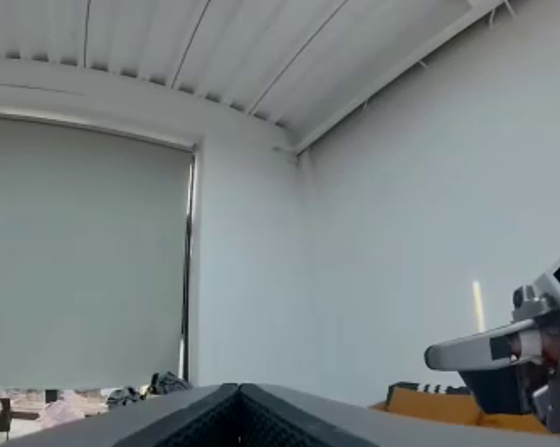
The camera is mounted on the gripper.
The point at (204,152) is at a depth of 6.5ft.
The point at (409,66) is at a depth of 5.8ft.
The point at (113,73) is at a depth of 5.3ft.
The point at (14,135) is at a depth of 4.1ft.
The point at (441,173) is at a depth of 5.1ft.
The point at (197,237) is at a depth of 5.7ft.
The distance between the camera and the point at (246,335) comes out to 5.4ft.
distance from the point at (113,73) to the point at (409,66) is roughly 7.3ft
